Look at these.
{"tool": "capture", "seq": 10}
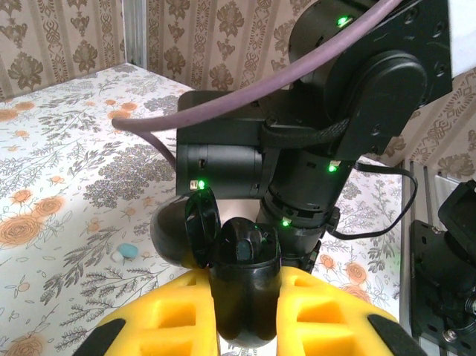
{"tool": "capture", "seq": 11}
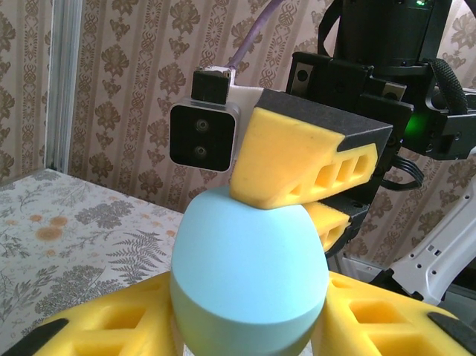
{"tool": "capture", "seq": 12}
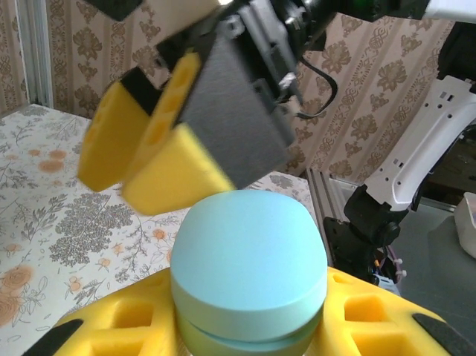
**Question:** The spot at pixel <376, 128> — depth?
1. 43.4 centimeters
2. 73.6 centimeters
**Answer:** 2

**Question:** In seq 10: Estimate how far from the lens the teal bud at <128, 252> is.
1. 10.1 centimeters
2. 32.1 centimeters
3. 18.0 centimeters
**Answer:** 2

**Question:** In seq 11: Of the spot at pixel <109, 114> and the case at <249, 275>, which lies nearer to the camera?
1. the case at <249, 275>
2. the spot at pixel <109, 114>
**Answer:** 1

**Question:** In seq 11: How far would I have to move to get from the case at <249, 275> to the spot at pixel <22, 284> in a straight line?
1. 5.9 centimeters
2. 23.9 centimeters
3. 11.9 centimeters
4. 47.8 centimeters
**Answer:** 4

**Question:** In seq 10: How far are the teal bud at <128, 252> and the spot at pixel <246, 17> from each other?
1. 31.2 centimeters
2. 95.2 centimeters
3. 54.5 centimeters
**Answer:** 3

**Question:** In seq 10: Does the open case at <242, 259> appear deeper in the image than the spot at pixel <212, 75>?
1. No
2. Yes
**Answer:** 1

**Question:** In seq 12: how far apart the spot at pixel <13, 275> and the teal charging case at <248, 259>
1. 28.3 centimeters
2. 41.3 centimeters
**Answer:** 2

